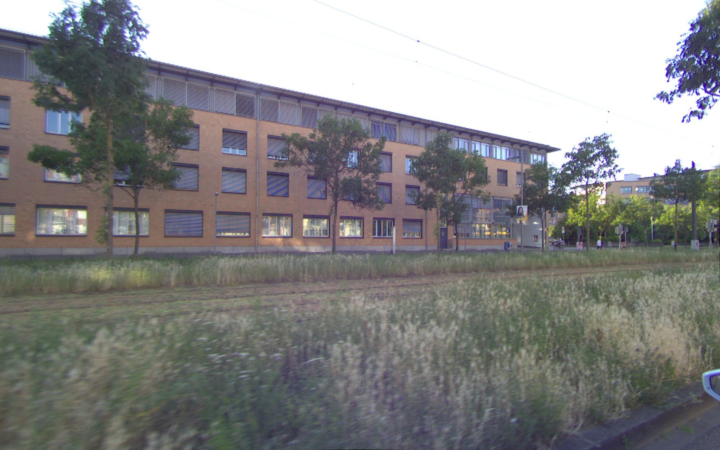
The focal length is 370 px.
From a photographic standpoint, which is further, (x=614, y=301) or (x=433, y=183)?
(x=433, y=183)

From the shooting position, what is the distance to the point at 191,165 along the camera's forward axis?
29489mm

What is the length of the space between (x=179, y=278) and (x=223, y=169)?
73.6 ft

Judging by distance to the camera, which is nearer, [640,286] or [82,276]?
[640,286]

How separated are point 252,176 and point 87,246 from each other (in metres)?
12.6

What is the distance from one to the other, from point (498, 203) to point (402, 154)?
16.2m

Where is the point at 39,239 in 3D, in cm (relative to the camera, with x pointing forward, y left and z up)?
(2460, 2155, -76)

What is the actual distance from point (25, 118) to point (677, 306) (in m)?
33.8

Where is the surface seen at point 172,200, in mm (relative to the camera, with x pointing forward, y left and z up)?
(28612, 14720, 2026)

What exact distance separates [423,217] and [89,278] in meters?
34.9

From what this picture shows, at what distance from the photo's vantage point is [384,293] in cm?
913

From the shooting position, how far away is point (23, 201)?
24217mm

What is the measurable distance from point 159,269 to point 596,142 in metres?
25.4

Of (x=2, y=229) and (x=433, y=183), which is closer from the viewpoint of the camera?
(x=433, y=183)

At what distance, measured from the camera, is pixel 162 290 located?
9.32m

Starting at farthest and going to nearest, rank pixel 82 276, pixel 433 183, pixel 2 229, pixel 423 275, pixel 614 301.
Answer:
pixel 2 229 > pixel 433 183 > pixel 423 275 > pixel 82 276 > pixel 614 301

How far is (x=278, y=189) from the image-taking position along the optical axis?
3312 cm

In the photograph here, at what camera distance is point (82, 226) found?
26.3 metres

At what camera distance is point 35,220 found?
2475cm

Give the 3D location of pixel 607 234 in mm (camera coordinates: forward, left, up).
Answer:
(73241, -48483, -1256)

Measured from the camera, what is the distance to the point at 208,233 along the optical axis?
2984cm

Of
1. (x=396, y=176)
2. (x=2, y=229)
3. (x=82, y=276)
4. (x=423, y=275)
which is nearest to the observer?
(x=82, y=276)

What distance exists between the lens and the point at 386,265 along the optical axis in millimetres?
13865
